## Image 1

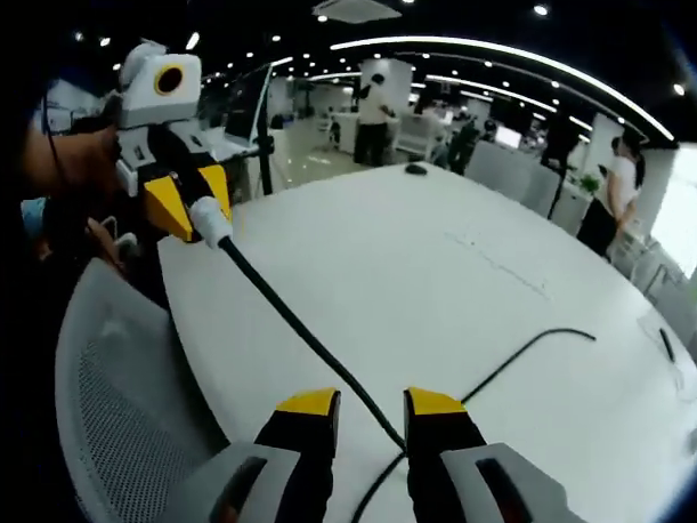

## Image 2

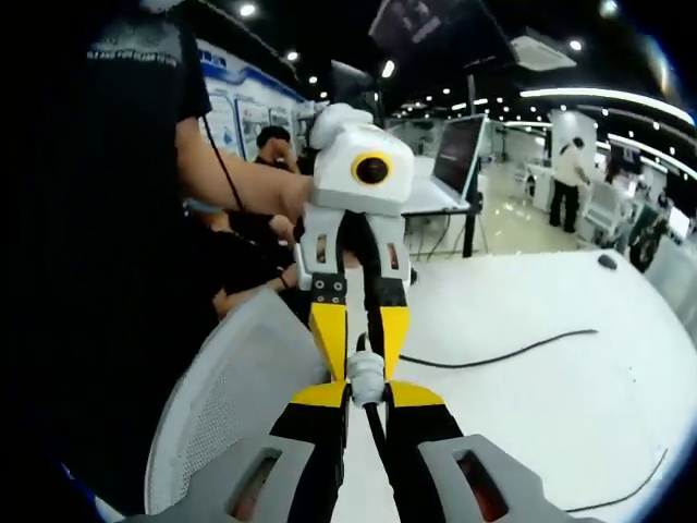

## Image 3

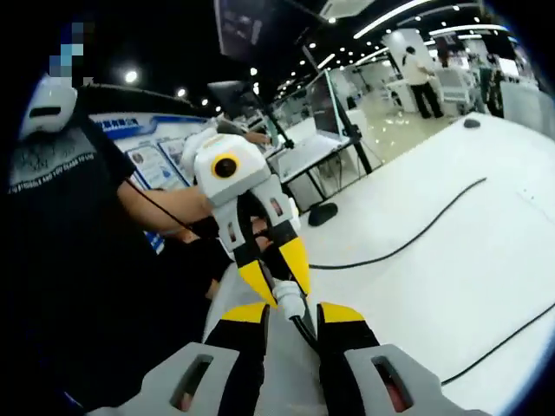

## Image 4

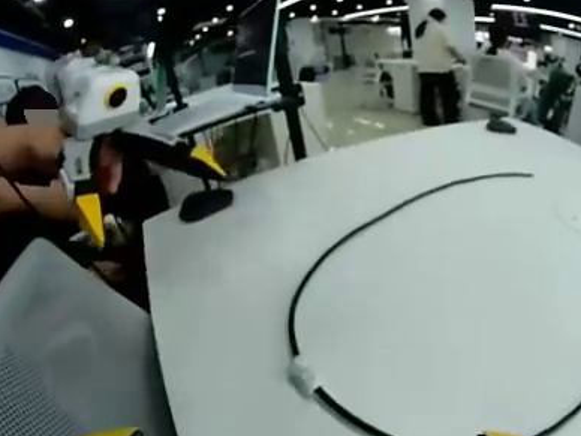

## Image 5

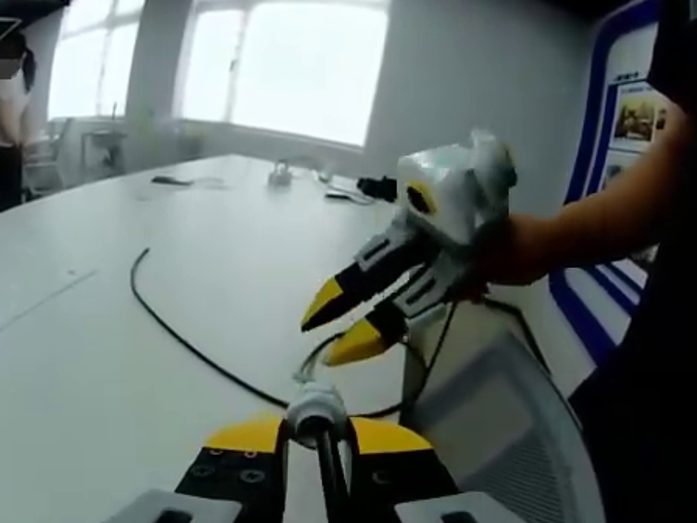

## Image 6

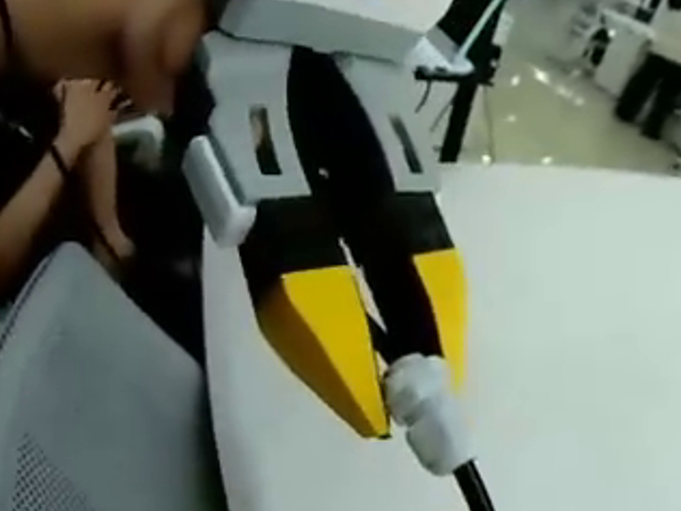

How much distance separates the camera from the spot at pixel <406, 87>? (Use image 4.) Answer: roughly 145.8 inches
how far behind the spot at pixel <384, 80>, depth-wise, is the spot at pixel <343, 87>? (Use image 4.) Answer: roughly 35.7 inches
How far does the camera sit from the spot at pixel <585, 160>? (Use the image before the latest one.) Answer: roughly 64.0 inches
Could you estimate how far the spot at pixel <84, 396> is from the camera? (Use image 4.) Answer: roughly 7.5 inches
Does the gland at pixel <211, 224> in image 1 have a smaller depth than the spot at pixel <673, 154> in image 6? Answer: yes
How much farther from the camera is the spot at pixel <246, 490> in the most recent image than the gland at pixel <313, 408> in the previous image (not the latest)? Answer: 7.2 inches
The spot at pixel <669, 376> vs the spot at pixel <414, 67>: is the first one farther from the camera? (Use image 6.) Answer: no
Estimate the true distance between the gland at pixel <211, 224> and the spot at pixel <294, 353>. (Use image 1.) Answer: roughly 8.5 inches
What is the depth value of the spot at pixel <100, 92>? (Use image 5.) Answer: roughly 98.9 inches
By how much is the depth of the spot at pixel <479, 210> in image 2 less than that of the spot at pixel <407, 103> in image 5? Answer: 58.9 inches
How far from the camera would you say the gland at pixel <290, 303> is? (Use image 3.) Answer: roughly 4.9 inches
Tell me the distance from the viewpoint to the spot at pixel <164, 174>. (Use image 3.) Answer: roughly 69.4 inches
